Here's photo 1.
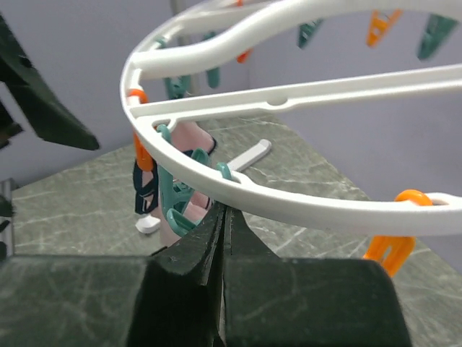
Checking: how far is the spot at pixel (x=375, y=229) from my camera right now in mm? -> Relative to the camera, the spot at pixel (x=375, y=229) sits at a depth of 110mm.
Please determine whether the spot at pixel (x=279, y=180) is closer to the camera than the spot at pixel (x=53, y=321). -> No
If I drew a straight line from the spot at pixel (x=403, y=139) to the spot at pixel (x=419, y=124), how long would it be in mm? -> Measured in 3D, the distance from the spot at pixel (x=403, y=139) to the spot at pixel (x=419, y=124) is 41mm.
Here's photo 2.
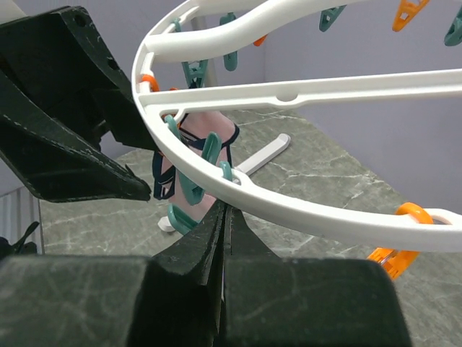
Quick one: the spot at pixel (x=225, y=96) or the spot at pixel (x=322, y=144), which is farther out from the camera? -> For the spot at pixel (x=322, y=144) versus the spot at pixel (x=225, y=96), the deeper object is the spot at pixel (x=322, y=144).
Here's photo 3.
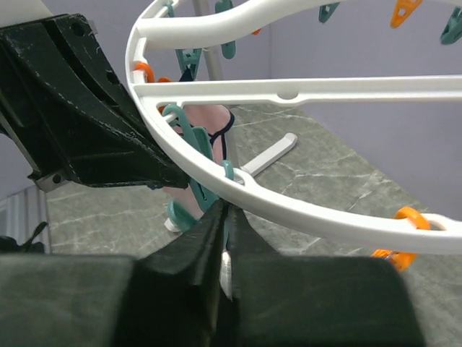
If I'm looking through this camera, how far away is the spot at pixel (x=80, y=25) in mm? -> The camera is separated from the spot at pixel (x=80, y=25) by 169mm.
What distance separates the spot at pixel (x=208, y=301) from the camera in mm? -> The picture puts the spot at pixel (x=208, y=301) at a depth of 68mm.
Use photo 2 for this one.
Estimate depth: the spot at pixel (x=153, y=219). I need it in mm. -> The range from the camera to the spot at pixel (x=153, y=219) is 622mm.
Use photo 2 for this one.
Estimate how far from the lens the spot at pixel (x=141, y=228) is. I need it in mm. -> The spot at pixel (x=141, y=228) lies at roughly 611mm from the camera.
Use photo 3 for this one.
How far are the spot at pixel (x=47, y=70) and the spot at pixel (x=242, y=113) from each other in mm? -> The 3D distance between the spot at pixel (x=47, y=70) and the spot at pixel (x=242, y=113) comes to 695mm.
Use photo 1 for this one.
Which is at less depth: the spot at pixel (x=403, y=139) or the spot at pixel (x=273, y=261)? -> Of the spot at pixel (x=403, y=139) and the spot at pixel (x=273, y=261), the camera is closer to the spot at pixel (x=273, y=261).
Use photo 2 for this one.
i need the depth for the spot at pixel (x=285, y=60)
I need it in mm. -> Seen from the camera, the spot at pixel (x=285, y=60) lies at a depth of 775mm.
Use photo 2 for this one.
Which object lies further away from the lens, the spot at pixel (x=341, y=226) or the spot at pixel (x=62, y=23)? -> Ranking the spot at pixel (x=341, y=226) and the spot at pixel (x=62, y=23) by depth, the farther comes out as the spot at pixel (x=62, y=23).
